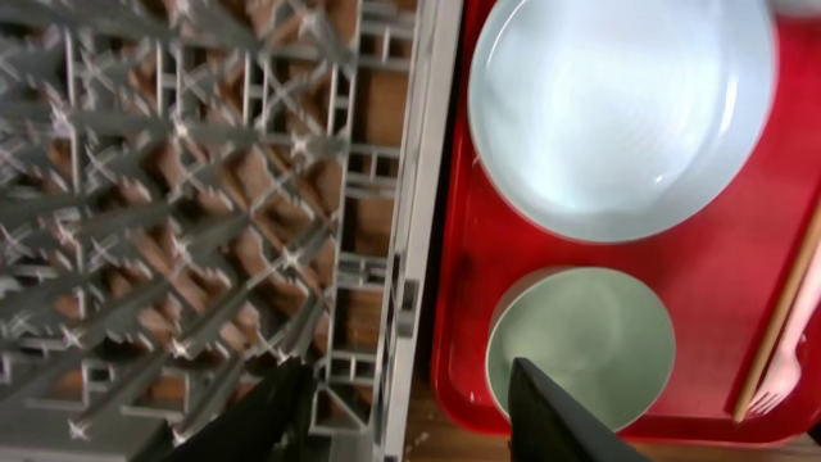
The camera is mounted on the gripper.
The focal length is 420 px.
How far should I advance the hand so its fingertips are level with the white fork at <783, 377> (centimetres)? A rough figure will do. 16cm
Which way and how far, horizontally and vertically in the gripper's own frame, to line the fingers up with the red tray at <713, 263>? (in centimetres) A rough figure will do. right 22cm, down 8cm
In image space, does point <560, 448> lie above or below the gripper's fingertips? below
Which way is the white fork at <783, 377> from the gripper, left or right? right
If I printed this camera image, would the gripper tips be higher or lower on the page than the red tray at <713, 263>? lower
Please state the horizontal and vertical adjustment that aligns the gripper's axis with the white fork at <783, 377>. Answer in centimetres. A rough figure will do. right 28cm, down 16cm
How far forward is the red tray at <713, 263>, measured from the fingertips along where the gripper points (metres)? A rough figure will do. 0.19m
